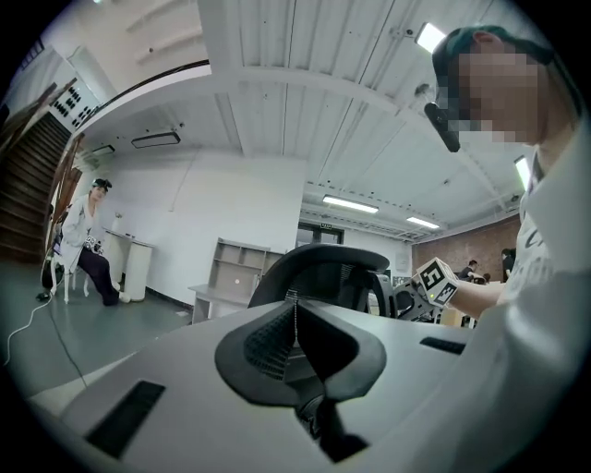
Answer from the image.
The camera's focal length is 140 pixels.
Input: What's the camera depth reading for the spot at pixel (402, 214)? (in meters) Round it. Just the number.
Output: 3.0
Input: quick q: the spot at pixel (377, 203) under 7 m from the cam? True or false?
Output: True.
Input: What depth does the camera see the spot at pixel (396, 140) at? (in meters) Round it. Just the number.
Output: 1.5
Input: Is the spot at pixel (383, 179) further back in the scene than the spot at pixel (203, 196)? True or false?
Output: True.
Input: What distance separates the spot at pixel (297, 210) from the camera? (in meters) Round it. Just the number.
Output: 1.9
Input: What is the distance between the camera and the spot at pixel (292, 160)? (in meters) Round it. Just the number.
Output: 2.1
Input: Give the 3D distance separating the spot at pixel (292, 160) and the spot at pixel (383, 179). (in meters) Round it. Just the number.
Output: 1.7
Input: How far is the spot at pixel (297, 210) from the spot at pixel (203, 196)? (in meters) Round it. Just the number.
Output: 1.4
